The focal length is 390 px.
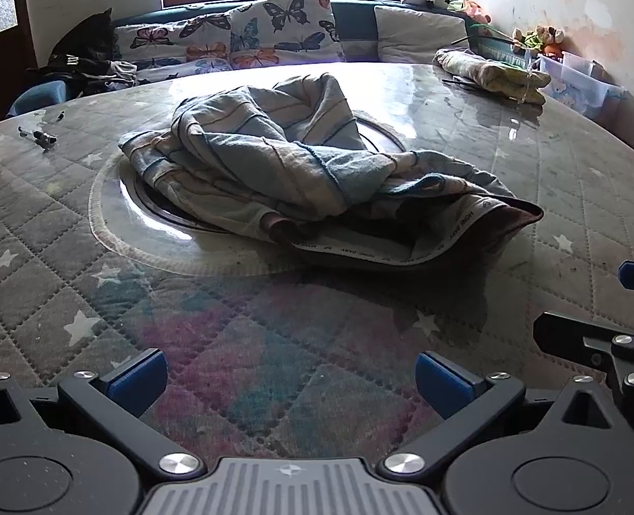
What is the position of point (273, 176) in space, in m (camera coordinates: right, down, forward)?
(-0.029, -0.054, 0.253)

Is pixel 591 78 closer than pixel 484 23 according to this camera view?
Yes

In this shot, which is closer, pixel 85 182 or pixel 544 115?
pixel 85 182

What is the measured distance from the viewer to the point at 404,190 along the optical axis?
0.219m

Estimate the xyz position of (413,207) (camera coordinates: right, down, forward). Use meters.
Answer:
(0.058, -0.030, 0.226)

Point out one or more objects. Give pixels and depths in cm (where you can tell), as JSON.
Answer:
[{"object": "round glass turntable", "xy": [123, 227]}, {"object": "crumpled blue-and-cream striped garment", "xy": [289, 163], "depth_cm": 24.9}]

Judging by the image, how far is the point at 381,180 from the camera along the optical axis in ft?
0.784

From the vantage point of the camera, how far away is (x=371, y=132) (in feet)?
1.294

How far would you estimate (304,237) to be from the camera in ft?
0.808

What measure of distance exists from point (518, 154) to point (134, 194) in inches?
15.52

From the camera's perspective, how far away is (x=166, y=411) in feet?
0.521

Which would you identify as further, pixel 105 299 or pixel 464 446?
pixel 105 299

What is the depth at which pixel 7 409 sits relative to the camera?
0.226 feet

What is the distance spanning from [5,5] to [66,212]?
257.5 centimetres

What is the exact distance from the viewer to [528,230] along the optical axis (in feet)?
0.903

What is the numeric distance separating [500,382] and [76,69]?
5.739ft

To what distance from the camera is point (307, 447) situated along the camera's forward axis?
0.151 meters
